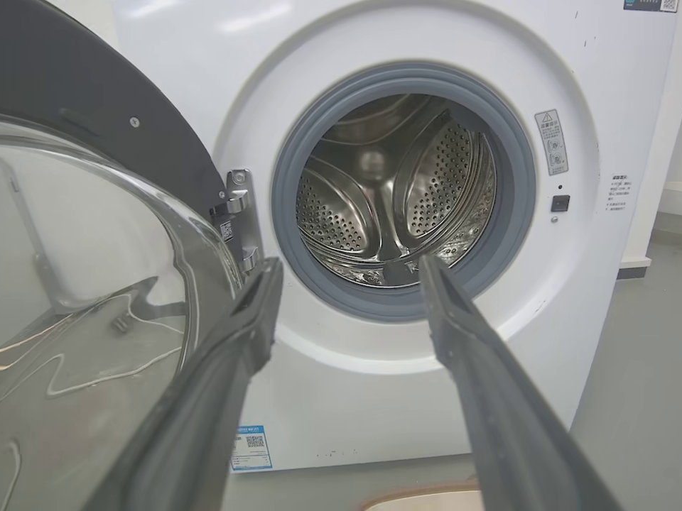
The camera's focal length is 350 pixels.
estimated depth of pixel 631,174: 41 cm
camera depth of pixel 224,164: 42 cm
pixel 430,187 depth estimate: 78 cm
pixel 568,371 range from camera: 55 cm
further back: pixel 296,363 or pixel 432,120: pixel 432,120
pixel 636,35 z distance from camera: 35 cm
